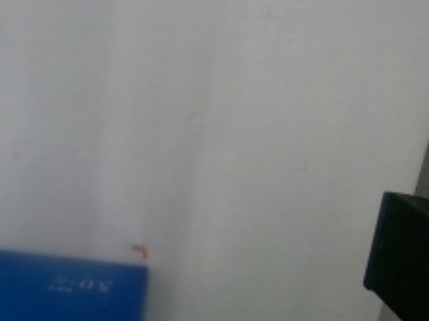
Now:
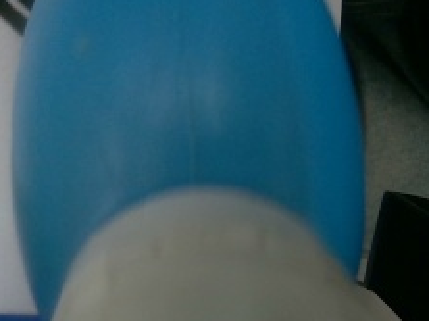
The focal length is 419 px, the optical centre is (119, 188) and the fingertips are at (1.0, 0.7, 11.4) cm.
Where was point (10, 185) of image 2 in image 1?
[70, 105]
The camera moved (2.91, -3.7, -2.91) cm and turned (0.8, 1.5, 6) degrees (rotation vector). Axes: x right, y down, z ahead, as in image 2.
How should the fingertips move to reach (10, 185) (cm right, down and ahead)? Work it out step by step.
Match in image 1: (70, 105)
Lens distortion: small
With the camera's turn undone = (70, 105) rotated by (-0.8, -1.5, -6) degrees = (51, 117)
Shift in y = 117 - 185 = -68 px
Pixels from centre = 117 - 188 = -71 px
Depth = (focal length * move down - pixels from centre * move ahead) / shift = (419 * (-3.7) - (-71) * (-2.91)) / (-68) = (-1550.3 - 206.61) / (-68) = -1756.91 / (-68) = 25.8 cm
Right of the camera = (x - centre x) * depth / focal length = (10 - 119) * 25.8 / 419 = -6.7 cm
Down from the camera = (y - centre y) * depth / focal length = (185 - 188) * 25.8 / 419 = -0.2 cm
From the fingertips = (right, down, depth) - fingertips = (-6.7, -0.2, 25.8) - (1.0, 0.7, 11.4) = (-7.7, -0.9, 14.4) cm
Between the fingers? no
